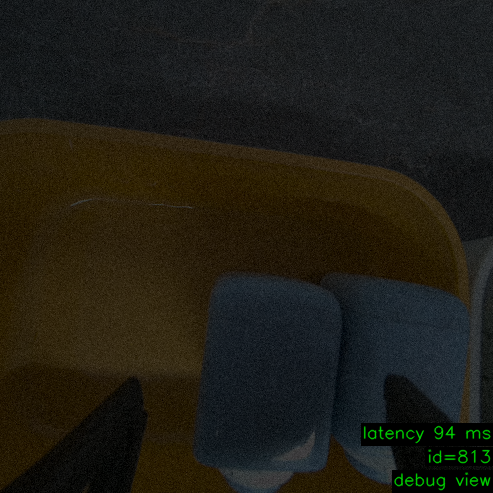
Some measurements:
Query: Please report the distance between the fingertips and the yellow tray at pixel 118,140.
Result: 10.8 cm
